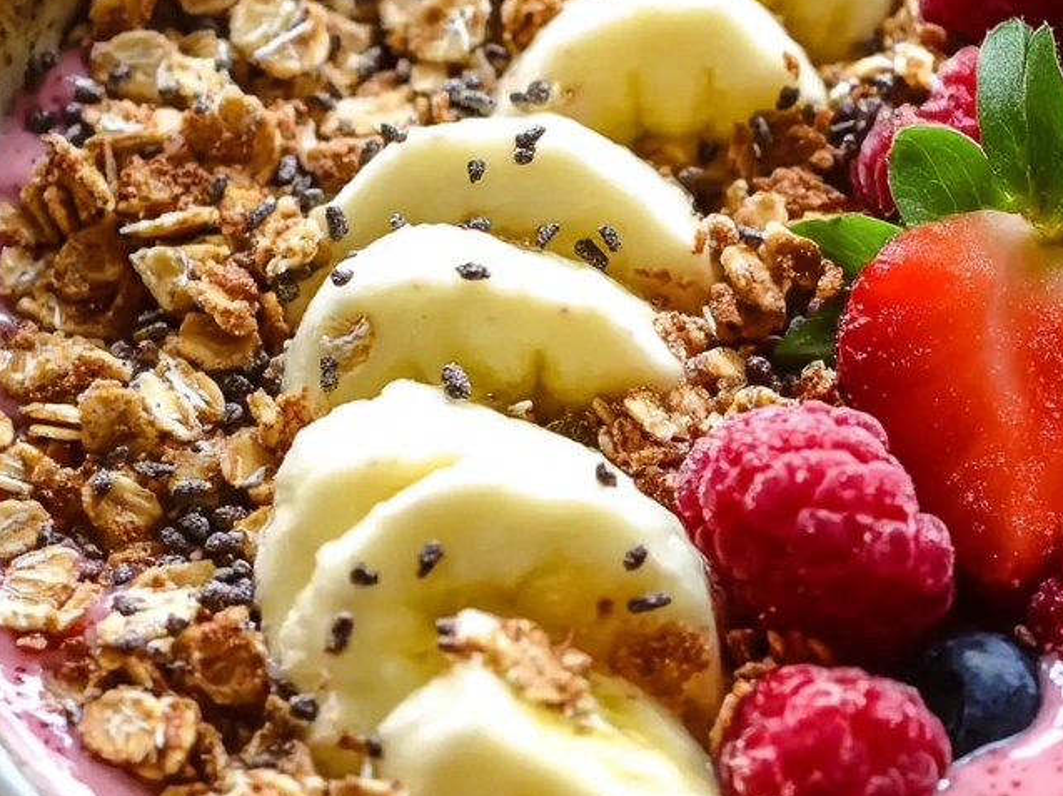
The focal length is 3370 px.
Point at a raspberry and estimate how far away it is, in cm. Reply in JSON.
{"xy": [816, 528], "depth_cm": 26.1}
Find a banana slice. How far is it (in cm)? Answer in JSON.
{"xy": [504, 573], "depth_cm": 26.6}
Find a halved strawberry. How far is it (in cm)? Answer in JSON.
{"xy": [1043, 309], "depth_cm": 27.8}
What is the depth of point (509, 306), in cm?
28.1
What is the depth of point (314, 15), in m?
0.32
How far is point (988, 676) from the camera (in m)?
0.27
